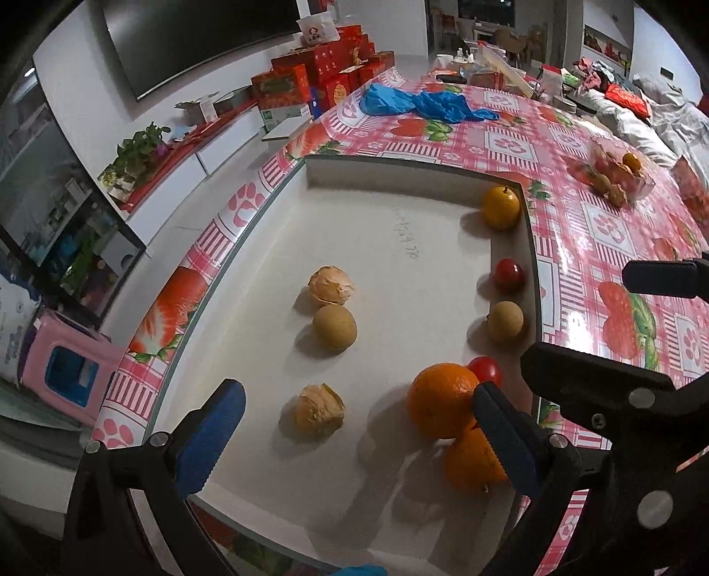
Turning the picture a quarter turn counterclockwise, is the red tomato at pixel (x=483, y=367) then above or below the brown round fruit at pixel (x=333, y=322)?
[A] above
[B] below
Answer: A
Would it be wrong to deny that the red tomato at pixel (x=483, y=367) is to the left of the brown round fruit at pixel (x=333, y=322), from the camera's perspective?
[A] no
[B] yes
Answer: A
